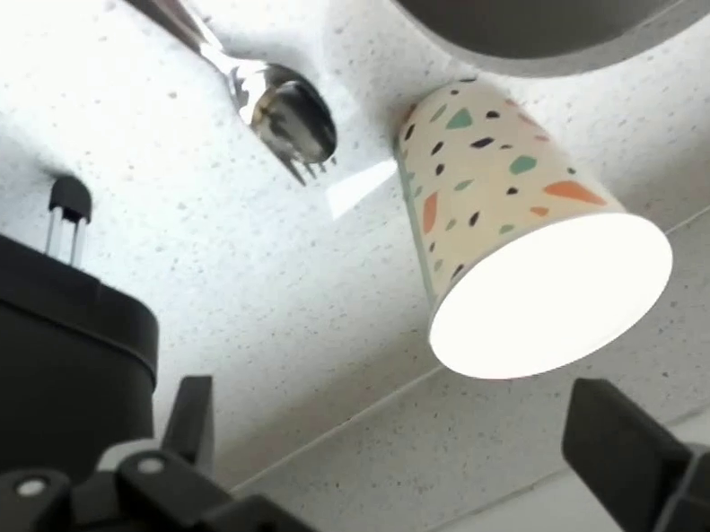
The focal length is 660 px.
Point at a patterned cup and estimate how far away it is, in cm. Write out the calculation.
Pixel: (544, 263)
Opposite edges: (431, 322), (572, 161)
Size in pixels = sqrt((572 - 431)^2 + (322 - 161)^2) = 214 px
Physical size ≈ 7.8 cm
Depth = focal length * physical size / size in pixels = 660 * 7.8 / 214 = 24.1 cm
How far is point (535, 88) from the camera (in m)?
0.302
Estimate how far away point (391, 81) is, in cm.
29.0
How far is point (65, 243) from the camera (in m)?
0.282
